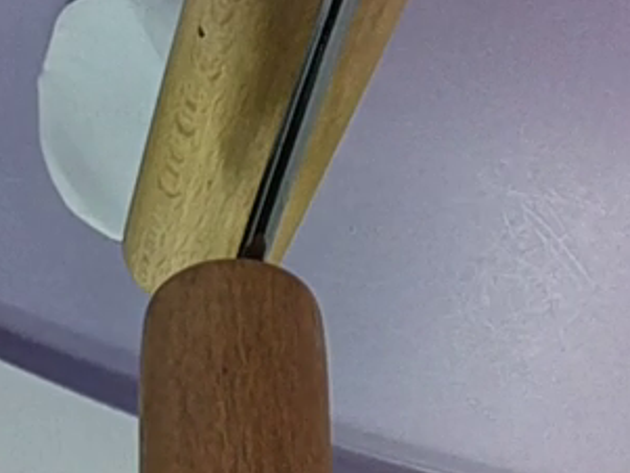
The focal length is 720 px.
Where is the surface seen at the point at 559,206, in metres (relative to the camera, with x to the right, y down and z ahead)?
(0.067, -0.008, 0.190)

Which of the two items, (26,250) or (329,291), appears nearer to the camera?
(329,291)

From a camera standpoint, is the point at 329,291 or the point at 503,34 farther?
the point at 329,291

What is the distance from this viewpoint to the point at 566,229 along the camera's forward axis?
7.56 inches

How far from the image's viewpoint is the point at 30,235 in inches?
10.22

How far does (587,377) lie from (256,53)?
150mm

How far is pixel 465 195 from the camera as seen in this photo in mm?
197

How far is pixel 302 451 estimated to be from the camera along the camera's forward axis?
0.086m

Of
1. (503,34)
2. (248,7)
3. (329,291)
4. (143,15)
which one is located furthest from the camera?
(329,291)

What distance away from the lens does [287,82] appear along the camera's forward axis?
11.7cm

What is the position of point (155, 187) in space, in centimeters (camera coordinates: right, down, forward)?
(-3.2, -1.0, 14.1)

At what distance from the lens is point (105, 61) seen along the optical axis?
214 millimetres

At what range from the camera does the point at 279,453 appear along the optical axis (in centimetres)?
8.4

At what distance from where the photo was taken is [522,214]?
194 mm

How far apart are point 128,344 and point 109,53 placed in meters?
0.111

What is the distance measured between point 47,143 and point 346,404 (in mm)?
136

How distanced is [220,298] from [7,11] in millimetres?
179

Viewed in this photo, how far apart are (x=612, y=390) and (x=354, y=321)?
0.275ft

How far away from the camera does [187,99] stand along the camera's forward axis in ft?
0.415

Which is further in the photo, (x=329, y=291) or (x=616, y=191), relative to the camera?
(x=329, y=291)

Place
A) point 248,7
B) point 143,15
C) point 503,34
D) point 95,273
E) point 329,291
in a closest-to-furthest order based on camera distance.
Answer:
point 248,7
point 503,34
point 143,15
point 329,291
point 95,273

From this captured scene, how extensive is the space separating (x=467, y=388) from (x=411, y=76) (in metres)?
0.099

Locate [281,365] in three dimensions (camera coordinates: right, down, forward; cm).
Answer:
(-0.4, 1.6, 9.1)
